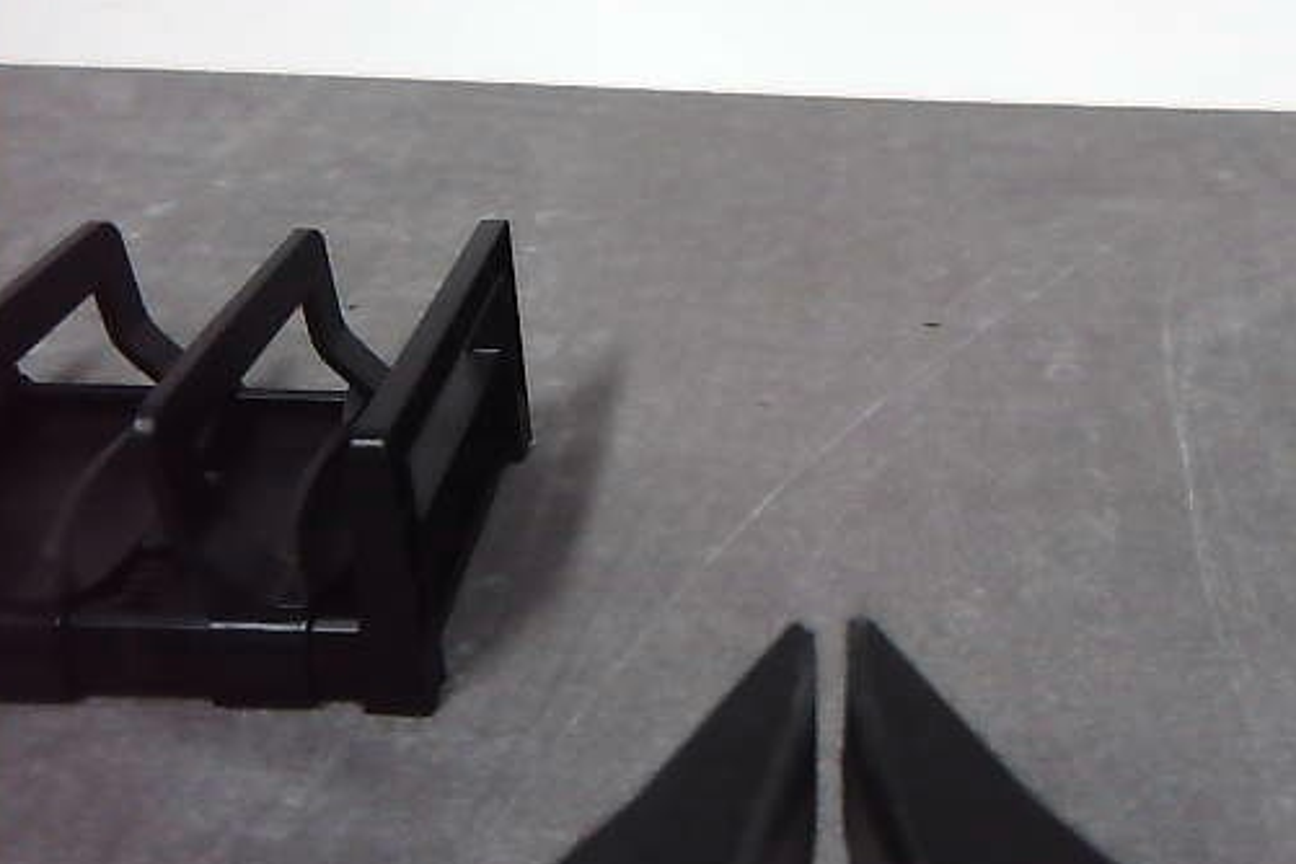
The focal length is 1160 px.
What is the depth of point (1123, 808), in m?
0.265
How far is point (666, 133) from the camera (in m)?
0.644
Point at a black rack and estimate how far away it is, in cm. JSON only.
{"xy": [192, 534], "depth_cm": 26.2}
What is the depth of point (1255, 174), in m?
0.628
